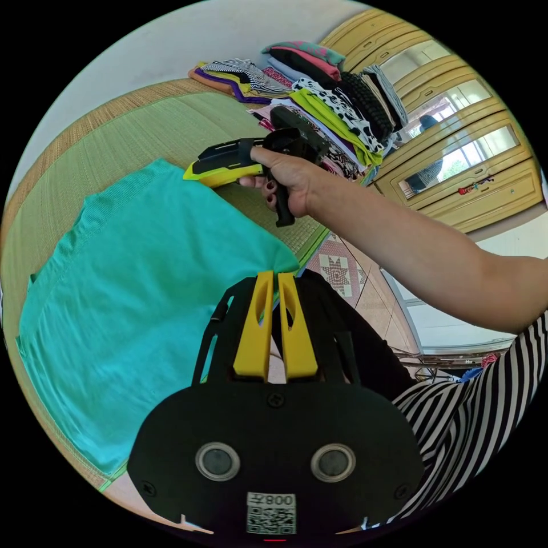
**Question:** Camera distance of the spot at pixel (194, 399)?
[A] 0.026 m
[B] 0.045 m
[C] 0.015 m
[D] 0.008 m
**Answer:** B

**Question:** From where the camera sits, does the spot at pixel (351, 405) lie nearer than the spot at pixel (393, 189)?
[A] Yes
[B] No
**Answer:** A

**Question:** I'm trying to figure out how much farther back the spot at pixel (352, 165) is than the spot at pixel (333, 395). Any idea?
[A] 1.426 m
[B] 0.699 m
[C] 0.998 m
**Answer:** B

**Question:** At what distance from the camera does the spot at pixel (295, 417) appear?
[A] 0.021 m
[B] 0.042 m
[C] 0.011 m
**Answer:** B

